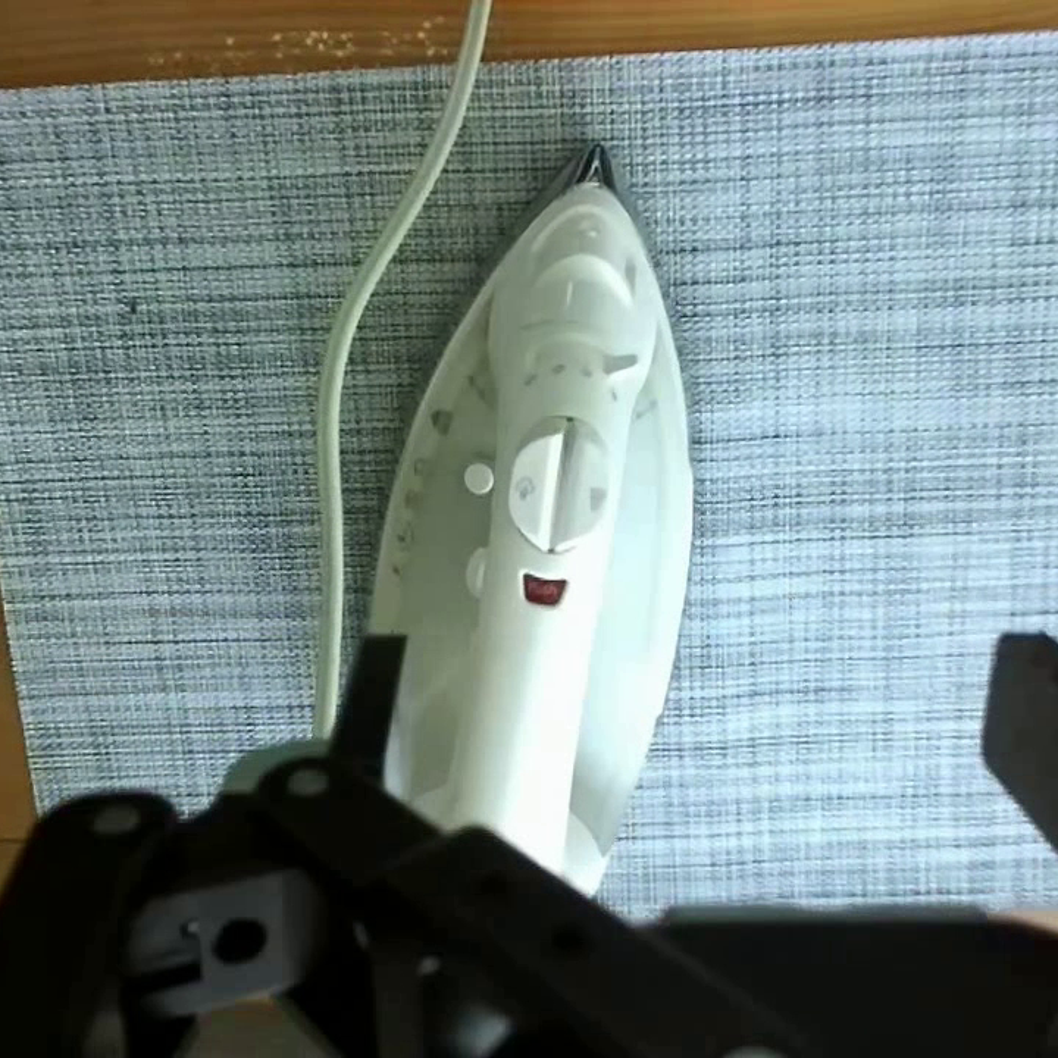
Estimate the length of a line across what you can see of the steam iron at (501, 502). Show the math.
True span ≈ 10.4 cm
Opposite edges: (393, 482), (689, 539)
Apparent span = √((689 − 393)² + (539 − 482)²) = 301 px
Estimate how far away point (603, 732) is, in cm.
37.5
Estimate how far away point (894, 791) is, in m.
0.431
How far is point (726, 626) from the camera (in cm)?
41.8
